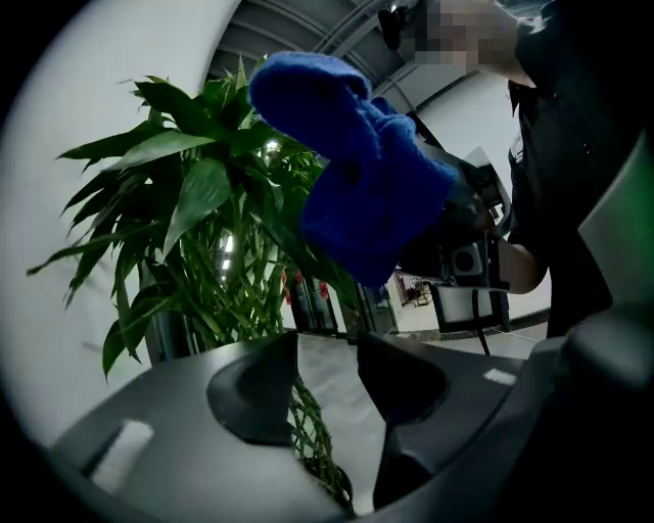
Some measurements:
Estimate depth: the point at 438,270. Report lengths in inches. Around 5.5 in.
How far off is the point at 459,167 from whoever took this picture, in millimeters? Somewhere near 98 mm.
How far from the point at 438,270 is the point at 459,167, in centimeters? Straight line: 10.2 cm.
